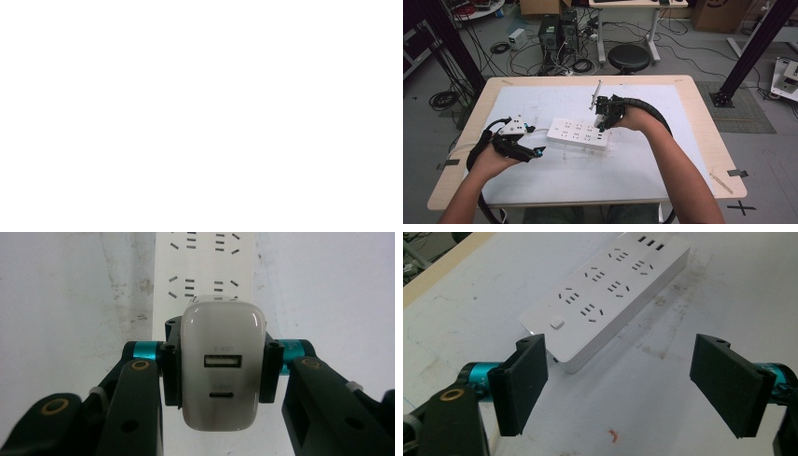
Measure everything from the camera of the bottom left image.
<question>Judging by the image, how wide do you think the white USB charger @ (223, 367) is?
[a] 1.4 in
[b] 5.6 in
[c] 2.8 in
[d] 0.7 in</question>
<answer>a</answer>
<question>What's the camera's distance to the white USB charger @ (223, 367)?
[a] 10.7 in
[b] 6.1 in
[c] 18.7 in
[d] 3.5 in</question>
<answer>d</answer>
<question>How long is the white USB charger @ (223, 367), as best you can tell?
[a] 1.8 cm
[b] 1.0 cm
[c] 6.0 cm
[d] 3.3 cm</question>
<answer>c</answer>
